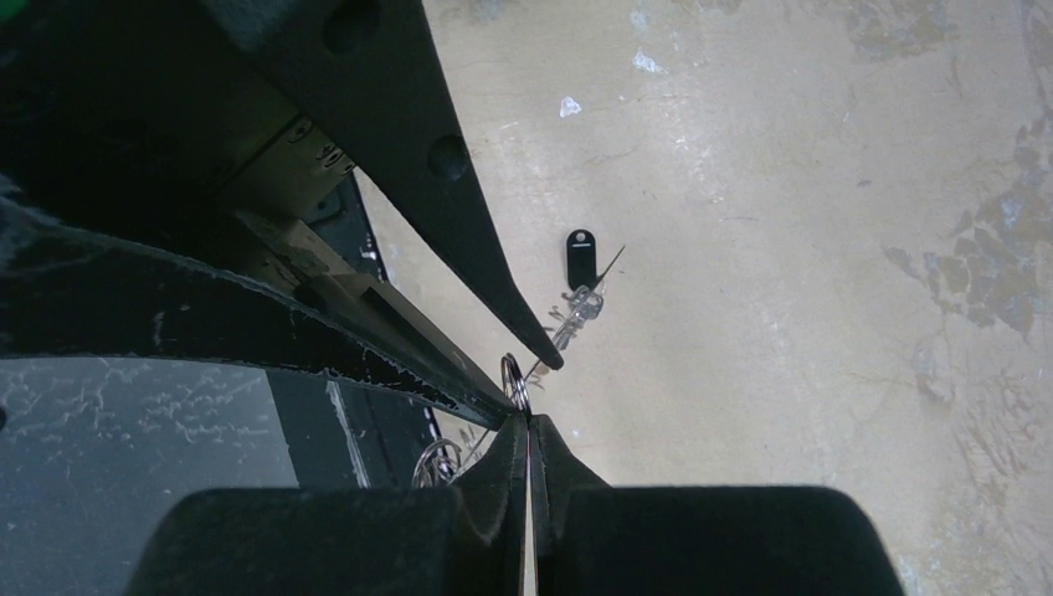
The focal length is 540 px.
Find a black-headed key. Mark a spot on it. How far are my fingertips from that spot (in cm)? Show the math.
Where the fingertips would meet: at (529, 401), depth ≈ 14.8 cm
Black-headed key: at (580, 255), depth ≈ 40.5 cm
Forward = object depth − fingertip depth = 40.5 − 14.8 = 25.7 cm
Right of the fingertips ≈ 3.5 cm
Down from the fingertips ≈ -6.4 cm
Distance = √(forward² + right² + down²) = √(25.7² + 3.5² + (-6.4)²) = 26.7 cm
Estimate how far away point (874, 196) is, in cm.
40.8
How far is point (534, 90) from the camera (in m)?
0.429
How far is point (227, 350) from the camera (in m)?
0.087
